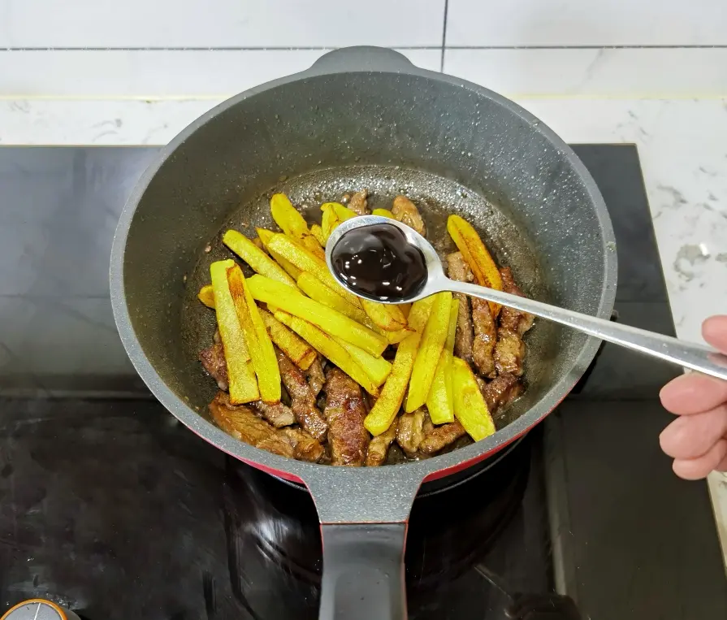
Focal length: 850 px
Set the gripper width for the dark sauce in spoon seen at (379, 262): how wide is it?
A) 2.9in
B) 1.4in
B) 1.4in
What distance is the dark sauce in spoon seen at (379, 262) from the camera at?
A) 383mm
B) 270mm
A) 383mm
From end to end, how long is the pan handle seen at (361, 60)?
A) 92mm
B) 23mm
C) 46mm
C) 46mm
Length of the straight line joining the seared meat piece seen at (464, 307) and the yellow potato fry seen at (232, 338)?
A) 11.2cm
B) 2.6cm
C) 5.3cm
A) 11.2cm
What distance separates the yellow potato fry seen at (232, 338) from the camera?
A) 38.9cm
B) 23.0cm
A) 38.9cm
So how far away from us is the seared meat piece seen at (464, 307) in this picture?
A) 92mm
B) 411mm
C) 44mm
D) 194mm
B) 411mm
